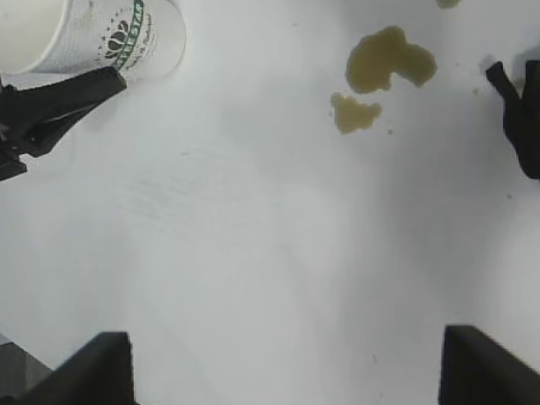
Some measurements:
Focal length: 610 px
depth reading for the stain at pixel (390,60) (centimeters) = 33.9
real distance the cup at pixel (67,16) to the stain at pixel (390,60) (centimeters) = 17.2
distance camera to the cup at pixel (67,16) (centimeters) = 32.1
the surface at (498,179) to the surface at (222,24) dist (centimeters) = 20.9
